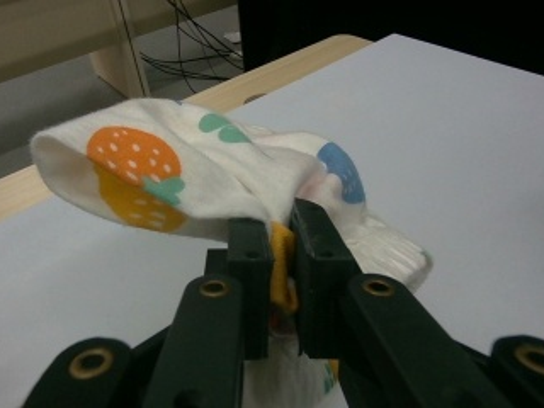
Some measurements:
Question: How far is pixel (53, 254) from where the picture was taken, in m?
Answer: 0.285 m

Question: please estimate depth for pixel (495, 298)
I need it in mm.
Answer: 258 mm

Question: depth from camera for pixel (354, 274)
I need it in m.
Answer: 0.077 m

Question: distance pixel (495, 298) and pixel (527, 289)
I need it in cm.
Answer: 2.5 cm

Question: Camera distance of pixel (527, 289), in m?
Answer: 0.263 m

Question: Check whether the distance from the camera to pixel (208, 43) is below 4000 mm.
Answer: yes

